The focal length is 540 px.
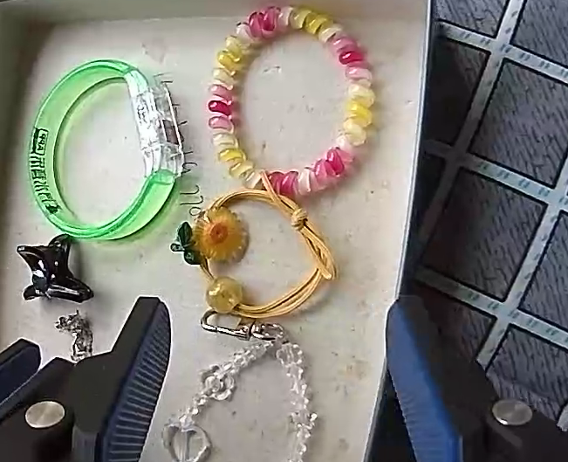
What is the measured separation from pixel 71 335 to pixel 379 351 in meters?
0.138

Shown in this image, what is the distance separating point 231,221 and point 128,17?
0.107 meters

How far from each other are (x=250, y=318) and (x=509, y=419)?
0.130 meters

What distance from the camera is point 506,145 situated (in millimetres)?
177

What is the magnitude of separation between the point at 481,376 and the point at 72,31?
9.27 inches

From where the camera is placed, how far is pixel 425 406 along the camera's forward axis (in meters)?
0.089

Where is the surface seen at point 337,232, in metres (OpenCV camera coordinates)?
(0.019, 0.001, 0.193)

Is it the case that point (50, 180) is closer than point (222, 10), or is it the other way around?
point (222, 10)

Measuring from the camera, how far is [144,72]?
0.219m

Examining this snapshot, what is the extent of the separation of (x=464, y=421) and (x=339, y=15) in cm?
15.6

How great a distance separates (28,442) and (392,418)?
0.478 feet

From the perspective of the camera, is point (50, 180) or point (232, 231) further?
point (50, 180)

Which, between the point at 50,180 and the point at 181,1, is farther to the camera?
the point at 50,180

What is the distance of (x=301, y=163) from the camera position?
19.6 centimetres

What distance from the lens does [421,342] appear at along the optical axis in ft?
0.327

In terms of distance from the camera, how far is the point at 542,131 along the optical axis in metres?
0.173

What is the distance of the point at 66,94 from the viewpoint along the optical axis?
22.3cm

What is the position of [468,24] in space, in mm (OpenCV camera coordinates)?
(69, -75, 181)

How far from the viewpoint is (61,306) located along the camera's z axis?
0.232 m

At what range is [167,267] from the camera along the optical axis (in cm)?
21.3

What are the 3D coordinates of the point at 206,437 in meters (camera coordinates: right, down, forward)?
(-0.031, 0.085, 0.206)
